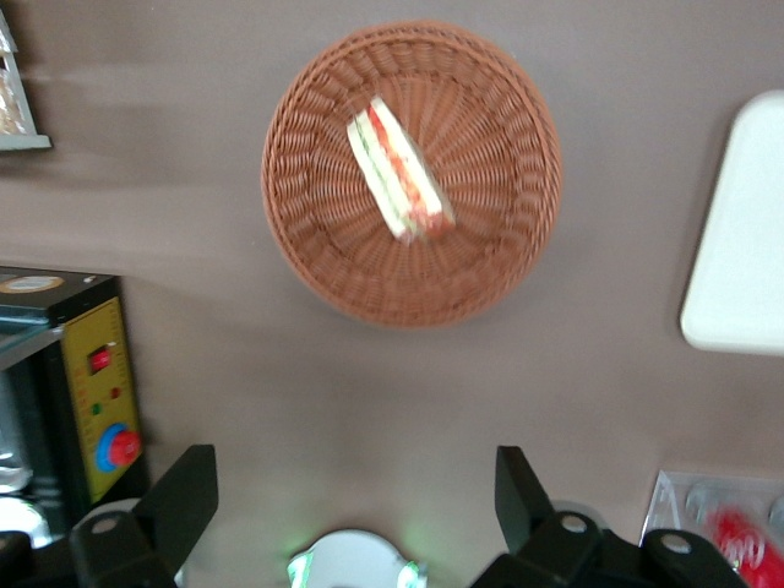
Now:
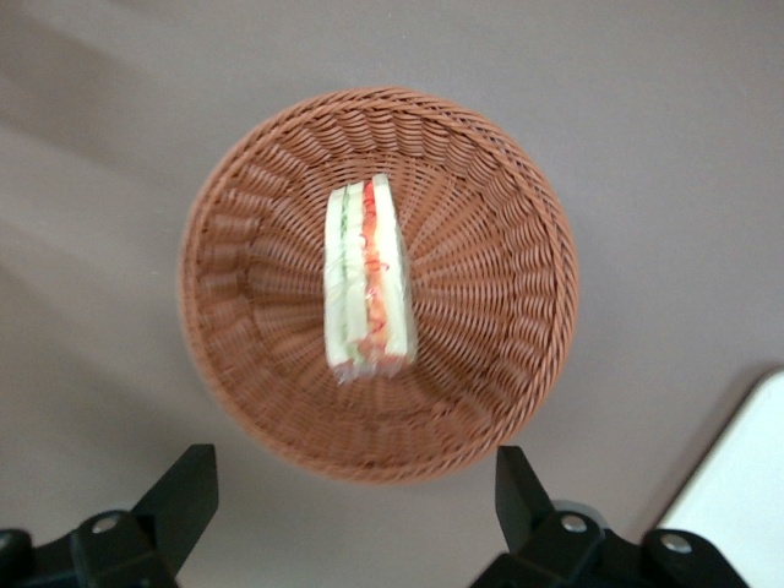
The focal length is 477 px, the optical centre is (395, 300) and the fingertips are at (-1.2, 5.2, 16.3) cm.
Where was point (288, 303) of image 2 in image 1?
[352, 222]
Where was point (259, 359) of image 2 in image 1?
[349, 270]
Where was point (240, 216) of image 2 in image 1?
[293, 174]
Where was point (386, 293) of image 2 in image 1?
[412, 175]
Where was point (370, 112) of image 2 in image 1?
[349, 57]
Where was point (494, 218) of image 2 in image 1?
[470, 92]
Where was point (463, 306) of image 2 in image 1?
[475, 168]
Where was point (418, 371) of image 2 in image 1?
[463, 230]
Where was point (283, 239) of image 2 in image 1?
[328, 178]
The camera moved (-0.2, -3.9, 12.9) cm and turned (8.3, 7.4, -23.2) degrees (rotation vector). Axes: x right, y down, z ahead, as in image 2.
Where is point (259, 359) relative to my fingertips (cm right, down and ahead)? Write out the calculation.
Same point in image 1: (349, 270)
Lens distortion: small
Without the rotation = (349, 270) rotated by (-8.3, -7.4, 23.2) degrees = (289, 309)
Shift in y = 309 - 359 = -50 px
Pixels from centre = 309 - 300 = 9 px
Depth = (focal length × move down - pixels from centre × move ahead) / shift = (477 × (-3.9) - 9 × 12.9) / (-50) = (-1860.3 - 116.1) / (-50) = -1976.4 / (-50) = 39.5 cm
Right of the camera = (x - centre x) × depth / focal length = (259 - 395) × 39.5 / 477 = -11.3 cm
Down from the camera = (y - centre y) × depth / focal length = (359 - 300) × 39.5 / 477 = 4.9 cm
Offset = (right, down, depth) - fingertips = (-11.3, 4.9, 39.5) - (-1.2, 5.2, 16.3) = (-10.1, -0.3, 23.2) cm
Between the fingers? no
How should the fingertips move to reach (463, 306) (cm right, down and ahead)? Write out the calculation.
Same point in image 1: (475, 168)
Lens distortion: small
Without the rotation = (475, 168) rotated by (-8.3, -7.4, 23.2) degrees = (443, 268)
Shift in y = 268 - 306 = -38 px
Pixels from centre = 268 - 300 = -32 px
Depth = (focal length × move down - pixels from centre × move ahead) / shift = (477 × (-3.9) - (-32) × 12.9) / (-38) = (-1860.3 - (-412.8)) / (-38) = -1447.5 / (-38) = 38.1 cm
Right of the camera = (x - centre x) × depth / focal length = (463 - 395) × 38.1 / 477 = 5.4 cm
Down from the camera = (y - centre y) × depth / focal length = (306 - 300) × 38.1 / 477 = 0.5 cm
Offset = (right, down, depth) - fingertips = (5.4, 0.5, 38.1) - (-1.2, 5.2, 16.3) = (6.6, -4.7, 21.8) cm
Between the fingers? no
